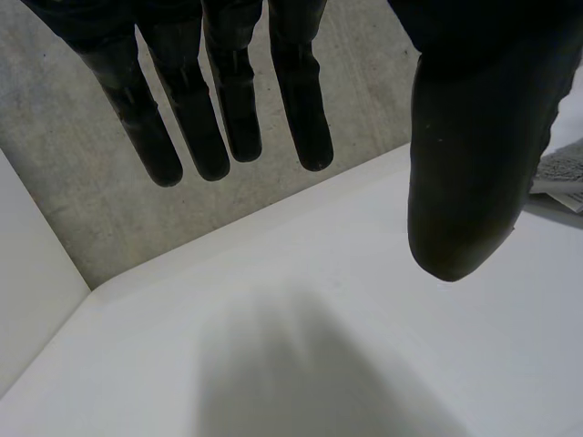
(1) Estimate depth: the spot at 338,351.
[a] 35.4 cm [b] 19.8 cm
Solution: b
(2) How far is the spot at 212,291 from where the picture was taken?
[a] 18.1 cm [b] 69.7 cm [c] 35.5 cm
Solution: c
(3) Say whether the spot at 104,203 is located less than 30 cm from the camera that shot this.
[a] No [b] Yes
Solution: a
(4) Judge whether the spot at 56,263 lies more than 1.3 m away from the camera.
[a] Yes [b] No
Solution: b
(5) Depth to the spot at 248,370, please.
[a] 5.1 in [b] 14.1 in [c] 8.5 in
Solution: c
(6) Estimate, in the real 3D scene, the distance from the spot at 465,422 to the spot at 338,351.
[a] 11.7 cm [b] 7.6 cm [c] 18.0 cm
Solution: b
